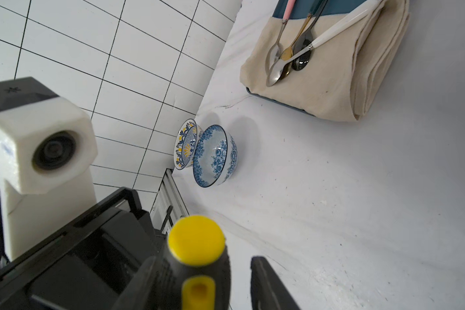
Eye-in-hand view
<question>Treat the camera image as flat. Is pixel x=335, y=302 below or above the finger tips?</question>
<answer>Pixel x=335, y=302 appears below the finger tips in the camera image.</answer>
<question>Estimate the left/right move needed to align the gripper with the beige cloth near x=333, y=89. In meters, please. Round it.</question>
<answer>Best guess: 0.16 m right.</answer>
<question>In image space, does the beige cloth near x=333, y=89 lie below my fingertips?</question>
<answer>No.</answer>
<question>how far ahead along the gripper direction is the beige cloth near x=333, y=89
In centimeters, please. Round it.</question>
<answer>Roughly 22 cm.</answer>
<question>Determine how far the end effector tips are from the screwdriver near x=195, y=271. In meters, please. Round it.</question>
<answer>0.03 m.</answer>
